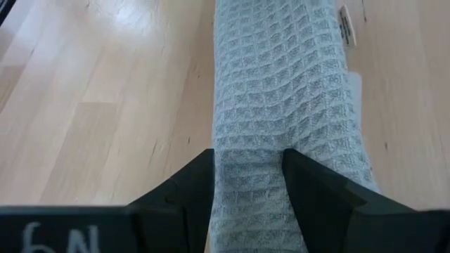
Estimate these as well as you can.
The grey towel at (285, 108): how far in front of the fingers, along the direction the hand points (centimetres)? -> 1.1
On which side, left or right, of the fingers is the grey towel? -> right
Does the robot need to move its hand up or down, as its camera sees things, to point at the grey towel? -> up
